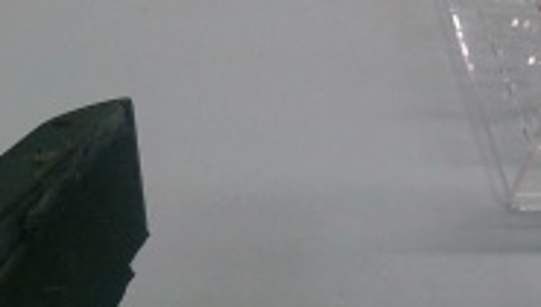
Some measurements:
**Question:** Distance of the surface at (516, 285) from the lens? Roughly is fine.
**Answer:** 20 cm

**Question:** distance the surface at (407, 249) and the surface at (516, 285)
Roughly is fine.
**Answer:** 4 cm

**Question:** How far does the surface at (393, 80) sit from the surface at (92, 4)? Roughly is fine.
**Answer:** 14 cm

**Question:** Depth of the surface at (244, 220) from the viewer? Roughly is fine.
**Answer:** 22 cm

**Question:** What depth would a depth sensor at the camera report for the surface at (92, 4)? Roughly is fine.
**Answer:** 30 cm

**Question:** distance the surface at (244, 220) and the surface at (519, 200)
Roughly is fine.
**Answer:** 10 cm

